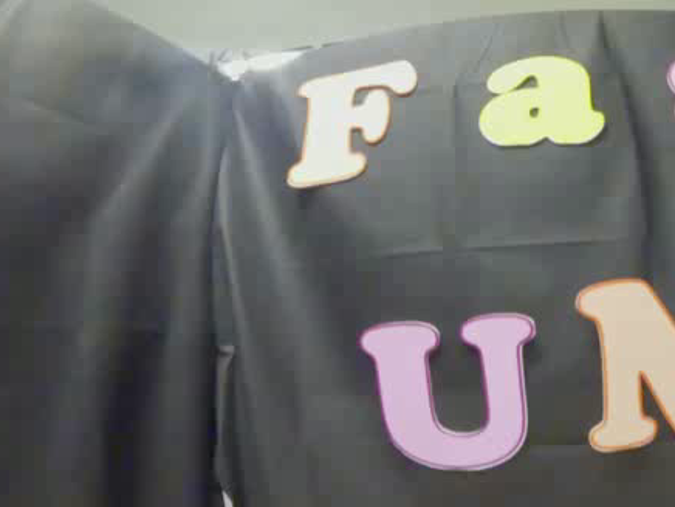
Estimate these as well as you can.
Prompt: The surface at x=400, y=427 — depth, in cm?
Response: 85 cm

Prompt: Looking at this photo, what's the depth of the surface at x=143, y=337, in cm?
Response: 93 cm

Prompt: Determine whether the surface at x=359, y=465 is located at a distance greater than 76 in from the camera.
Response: No

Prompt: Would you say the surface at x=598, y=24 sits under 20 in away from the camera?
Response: No

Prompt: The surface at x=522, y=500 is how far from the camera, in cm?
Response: 73 cm

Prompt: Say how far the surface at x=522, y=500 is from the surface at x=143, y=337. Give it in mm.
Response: 782 mm

